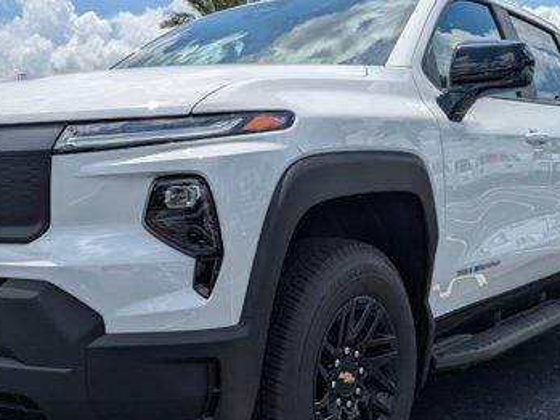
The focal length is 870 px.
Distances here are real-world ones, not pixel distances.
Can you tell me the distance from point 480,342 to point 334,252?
1.17m

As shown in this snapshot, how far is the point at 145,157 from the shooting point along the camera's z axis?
2.26 metres

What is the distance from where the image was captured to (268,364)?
8.05ft

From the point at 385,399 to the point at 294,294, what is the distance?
632 millimetres

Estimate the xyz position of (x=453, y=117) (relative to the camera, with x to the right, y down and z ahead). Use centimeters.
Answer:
(64, -34, 326)

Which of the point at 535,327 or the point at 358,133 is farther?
the point at 535,327

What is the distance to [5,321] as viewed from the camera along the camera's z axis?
7.52ft

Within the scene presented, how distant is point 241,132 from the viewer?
2.36 meters

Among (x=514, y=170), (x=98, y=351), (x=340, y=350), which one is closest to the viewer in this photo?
(x=98, y=351)

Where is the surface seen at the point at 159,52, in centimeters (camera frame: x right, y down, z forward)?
(-57, -74, 409)

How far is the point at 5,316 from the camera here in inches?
90.3

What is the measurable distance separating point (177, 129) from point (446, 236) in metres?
1.29

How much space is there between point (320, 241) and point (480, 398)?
5.95ft

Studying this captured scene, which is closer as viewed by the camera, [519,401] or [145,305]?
[145,305]

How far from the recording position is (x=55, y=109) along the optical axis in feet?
7.85

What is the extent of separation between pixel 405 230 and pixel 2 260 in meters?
1.41

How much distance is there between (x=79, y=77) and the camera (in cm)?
285

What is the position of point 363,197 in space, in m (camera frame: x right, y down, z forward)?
(0.28, -0.04, 2.90)

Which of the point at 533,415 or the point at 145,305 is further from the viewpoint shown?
the point at 533,415

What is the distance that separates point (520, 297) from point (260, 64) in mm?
1764

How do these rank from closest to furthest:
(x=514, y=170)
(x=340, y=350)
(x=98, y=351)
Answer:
(x=98, y=351), (x=340, y=350), (x=514, y=170)

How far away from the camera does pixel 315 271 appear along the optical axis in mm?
2588

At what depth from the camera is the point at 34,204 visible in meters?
2.36
